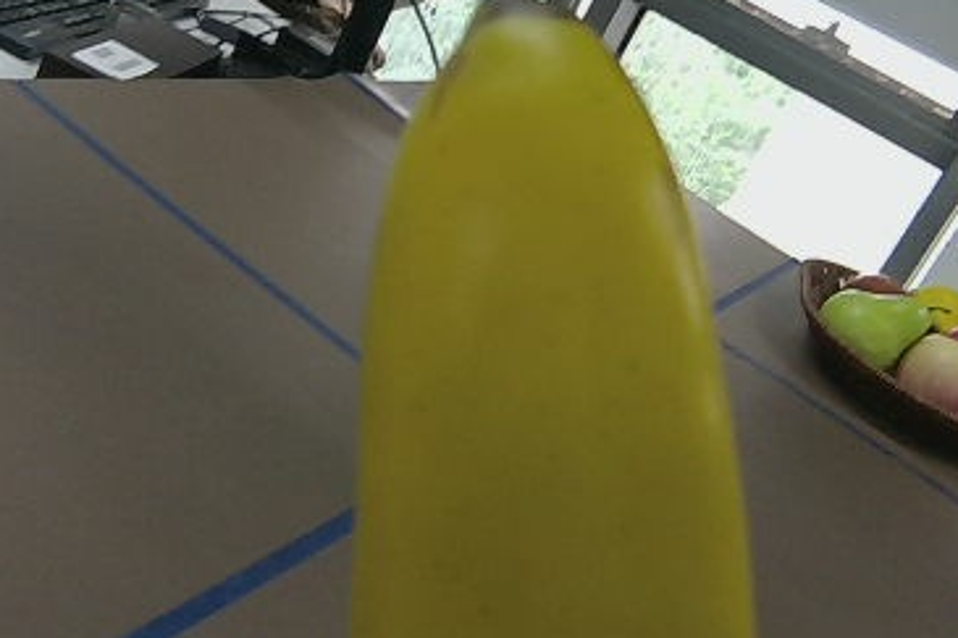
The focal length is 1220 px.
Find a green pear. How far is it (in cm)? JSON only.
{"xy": [875, 324], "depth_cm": 101.2}
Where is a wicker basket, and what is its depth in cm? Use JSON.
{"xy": [875, 389], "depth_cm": 96.8}
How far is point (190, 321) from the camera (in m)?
0.62
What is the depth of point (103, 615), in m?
0.43
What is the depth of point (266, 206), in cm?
78.5
